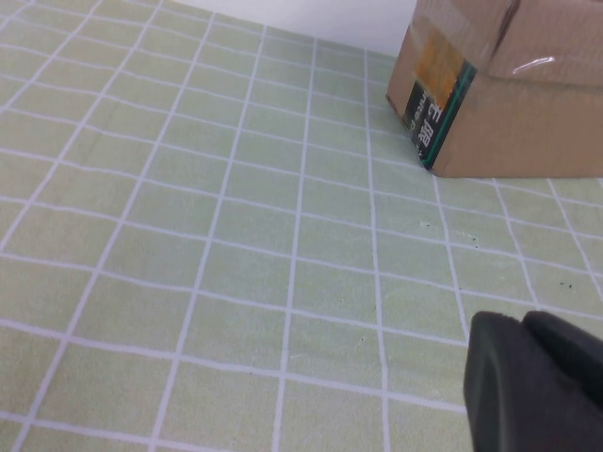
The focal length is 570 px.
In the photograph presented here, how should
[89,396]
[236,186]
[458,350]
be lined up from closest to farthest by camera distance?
[89,396] < [458,350] < [236,186]

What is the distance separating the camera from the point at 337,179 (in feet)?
1.467

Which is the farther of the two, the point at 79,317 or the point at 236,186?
the point at 236,186

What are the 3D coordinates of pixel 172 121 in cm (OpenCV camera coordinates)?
(-10.2, -9.1, 46.3)

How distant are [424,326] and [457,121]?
178 mm

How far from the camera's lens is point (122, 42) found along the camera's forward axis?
0.552 m

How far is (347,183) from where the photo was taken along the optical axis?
44.5 centimetres

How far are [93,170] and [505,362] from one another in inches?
14.02

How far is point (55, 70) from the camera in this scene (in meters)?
0.492

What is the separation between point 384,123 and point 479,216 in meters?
0.136

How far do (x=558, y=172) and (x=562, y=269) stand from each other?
131 millimetres

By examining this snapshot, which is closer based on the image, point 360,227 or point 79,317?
point 79,317

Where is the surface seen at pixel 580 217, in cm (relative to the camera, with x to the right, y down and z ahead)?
(23.0, -1.3, 46.7)

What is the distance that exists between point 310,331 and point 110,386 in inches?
4.30

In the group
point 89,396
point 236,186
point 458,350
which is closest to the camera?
point 89,396

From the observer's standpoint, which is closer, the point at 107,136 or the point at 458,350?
the point at 458,350

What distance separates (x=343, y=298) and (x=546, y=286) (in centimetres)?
15.2

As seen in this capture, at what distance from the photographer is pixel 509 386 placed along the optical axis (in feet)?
0.285

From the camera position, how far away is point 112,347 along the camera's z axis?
29.2 cm

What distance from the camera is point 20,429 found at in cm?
25.1

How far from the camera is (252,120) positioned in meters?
0.490

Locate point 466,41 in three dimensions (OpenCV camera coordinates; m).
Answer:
(0.123, -0.140, 0.419)

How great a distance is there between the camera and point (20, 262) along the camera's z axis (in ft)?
1.065
